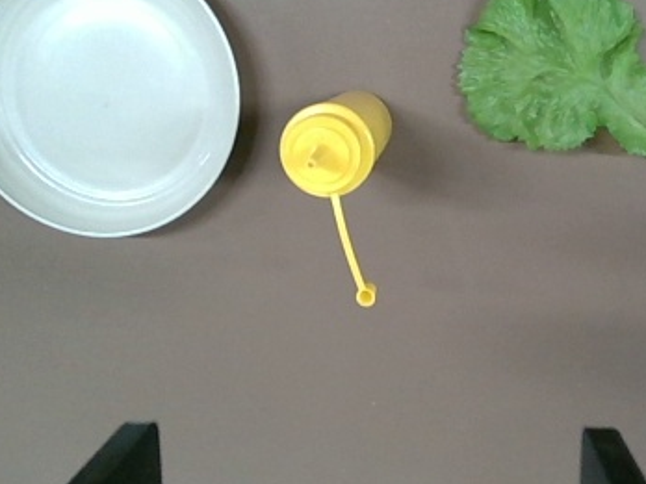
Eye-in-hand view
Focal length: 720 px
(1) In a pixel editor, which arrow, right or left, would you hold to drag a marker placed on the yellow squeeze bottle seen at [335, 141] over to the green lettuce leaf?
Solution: right
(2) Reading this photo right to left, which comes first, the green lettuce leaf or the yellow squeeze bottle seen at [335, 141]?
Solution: the green lettuce leaf
